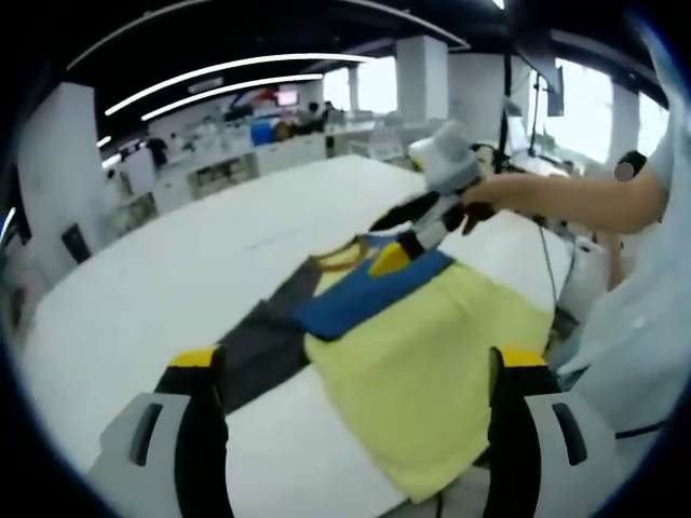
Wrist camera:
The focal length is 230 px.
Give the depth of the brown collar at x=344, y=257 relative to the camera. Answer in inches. 18.5 inches.
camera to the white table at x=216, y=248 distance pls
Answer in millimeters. 528 millimeters.
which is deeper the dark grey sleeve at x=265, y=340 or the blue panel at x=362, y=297 The blue panel.
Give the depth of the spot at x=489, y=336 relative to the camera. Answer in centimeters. 29.3 centimeters.
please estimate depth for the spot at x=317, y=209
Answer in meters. 0.668 meters.
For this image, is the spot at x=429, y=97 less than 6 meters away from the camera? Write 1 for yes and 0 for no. 1
